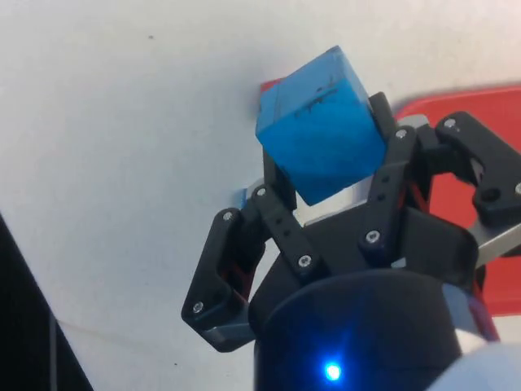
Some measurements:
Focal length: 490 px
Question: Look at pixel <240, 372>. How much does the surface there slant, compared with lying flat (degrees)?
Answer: 0

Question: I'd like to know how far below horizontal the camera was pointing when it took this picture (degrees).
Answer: 53

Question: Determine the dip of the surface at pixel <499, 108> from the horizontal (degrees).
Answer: 1

